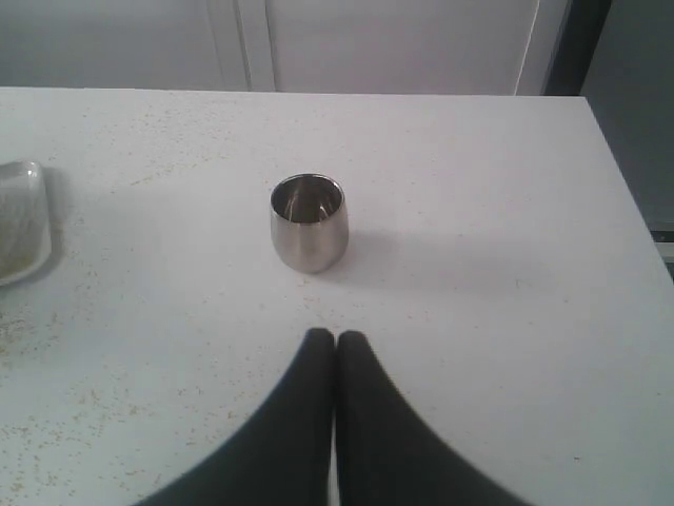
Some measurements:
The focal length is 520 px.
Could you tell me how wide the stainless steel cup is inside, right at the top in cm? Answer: 6.1 cm.
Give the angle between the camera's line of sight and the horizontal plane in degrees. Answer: 49°.
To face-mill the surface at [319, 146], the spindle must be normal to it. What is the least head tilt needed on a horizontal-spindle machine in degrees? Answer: 90°.
